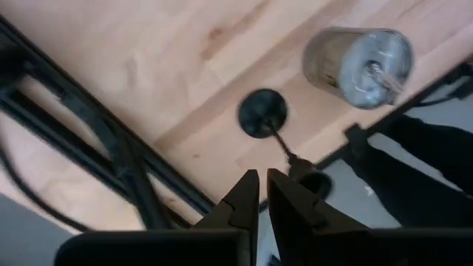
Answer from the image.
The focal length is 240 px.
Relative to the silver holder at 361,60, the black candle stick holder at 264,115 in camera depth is farther.
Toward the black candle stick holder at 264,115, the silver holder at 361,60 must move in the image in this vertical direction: down.
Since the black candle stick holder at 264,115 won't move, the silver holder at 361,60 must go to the left in the image to meet it.
